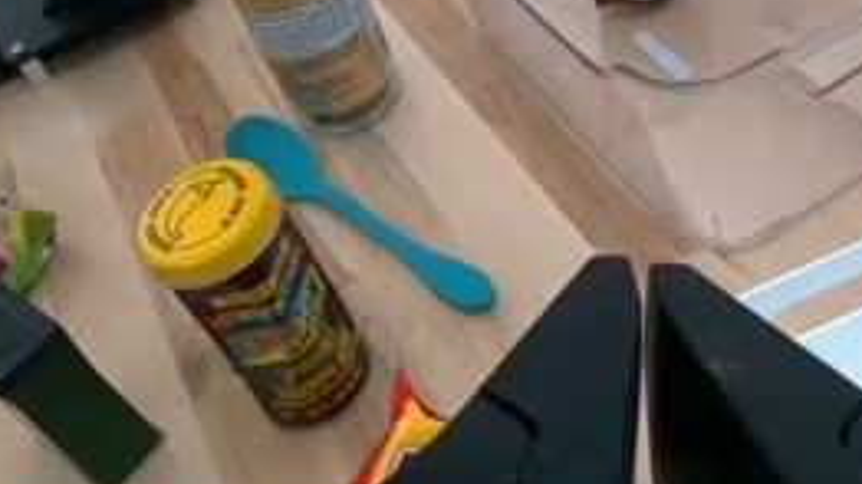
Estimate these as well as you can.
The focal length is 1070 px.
If one sentence says the yellow-lidded jar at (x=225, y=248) is not left of centre and another says the yellow-lidded jar is not right of centre, which sentence is wrong, the second or the first? Return JSON.
Answer:
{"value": "the first"}
If you kept only the pixel columns with index below width / 2, would the yellow-lidded jar still be visible? Return JSON.
Answer:
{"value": "yes"}
